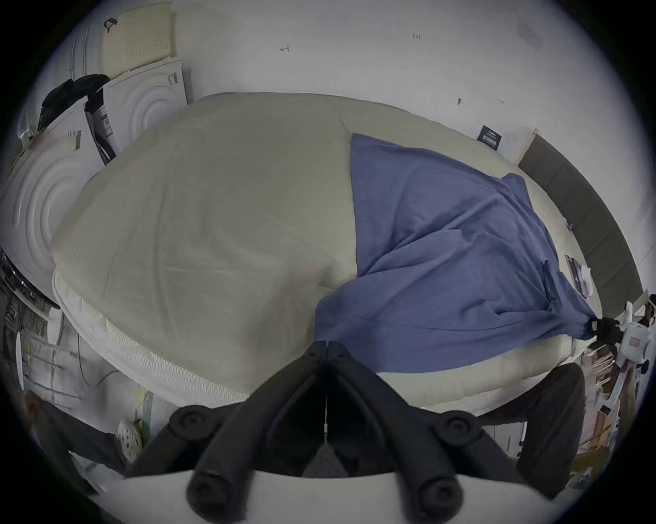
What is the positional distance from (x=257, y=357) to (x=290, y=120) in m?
0.538

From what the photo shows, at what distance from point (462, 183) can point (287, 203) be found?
37.1cm

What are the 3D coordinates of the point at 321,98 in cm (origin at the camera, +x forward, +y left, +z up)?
(64.9, 3.1, 72.1)

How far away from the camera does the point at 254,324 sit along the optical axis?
16.2 centimetres

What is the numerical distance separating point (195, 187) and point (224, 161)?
0.257ft

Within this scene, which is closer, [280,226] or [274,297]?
[274,297]

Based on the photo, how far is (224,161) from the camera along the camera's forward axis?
285 mm

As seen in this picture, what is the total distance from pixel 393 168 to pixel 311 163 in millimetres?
150

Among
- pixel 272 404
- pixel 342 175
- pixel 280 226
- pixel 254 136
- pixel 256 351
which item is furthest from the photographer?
pixel 254 136

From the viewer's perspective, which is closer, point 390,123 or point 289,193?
point 289,193

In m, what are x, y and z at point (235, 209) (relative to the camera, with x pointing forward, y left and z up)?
(0.225, 0.119, 0.069)

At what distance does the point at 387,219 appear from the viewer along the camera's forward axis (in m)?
0.246

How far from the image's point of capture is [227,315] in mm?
162

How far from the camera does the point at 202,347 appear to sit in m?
0.145

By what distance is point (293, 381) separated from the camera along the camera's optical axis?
2.77 inches

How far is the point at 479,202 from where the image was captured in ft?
0.983

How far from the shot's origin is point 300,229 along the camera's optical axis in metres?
0.218

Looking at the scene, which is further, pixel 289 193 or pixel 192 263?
pixel 289 193

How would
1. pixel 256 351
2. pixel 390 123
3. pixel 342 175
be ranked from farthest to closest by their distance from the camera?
1. pixel 390 123
2. pixel 342 175
3. pixel 256 351

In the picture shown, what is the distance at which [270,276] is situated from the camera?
18.5 cm

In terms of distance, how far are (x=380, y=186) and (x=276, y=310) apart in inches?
9.34

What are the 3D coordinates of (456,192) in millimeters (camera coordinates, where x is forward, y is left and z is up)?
(314, -253, 140)

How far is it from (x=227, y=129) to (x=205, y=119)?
0.659 feet
